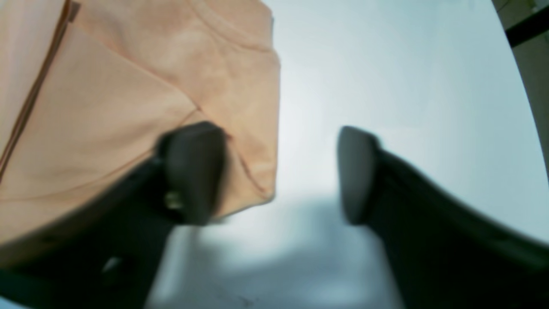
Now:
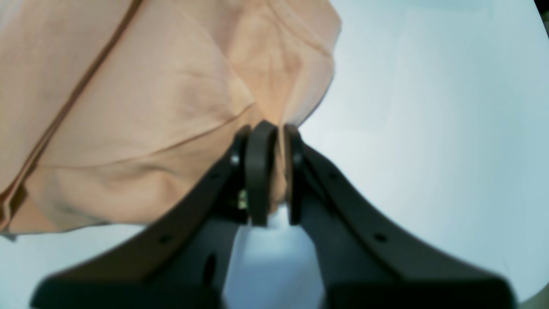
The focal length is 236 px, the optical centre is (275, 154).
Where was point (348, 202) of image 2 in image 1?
on the gripper
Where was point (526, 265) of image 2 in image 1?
out of view
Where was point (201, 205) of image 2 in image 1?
on the gripper
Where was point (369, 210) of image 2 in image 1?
on the gripper
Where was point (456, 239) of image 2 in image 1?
out of view
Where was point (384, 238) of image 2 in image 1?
on the gripper
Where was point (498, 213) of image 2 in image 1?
out of view
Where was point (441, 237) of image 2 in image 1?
out of view
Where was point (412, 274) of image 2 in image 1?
on the gripper
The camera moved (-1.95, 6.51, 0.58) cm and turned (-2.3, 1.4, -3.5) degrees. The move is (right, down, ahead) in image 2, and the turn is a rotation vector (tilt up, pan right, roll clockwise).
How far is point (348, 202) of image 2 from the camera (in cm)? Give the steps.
In image 1: it moves with the camera, so can't triangulate
Depth: about 7.1 cm
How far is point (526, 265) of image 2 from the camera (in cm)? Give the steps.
In image 1: out of view, so can't triangulate
Depth: about 13.3 cm
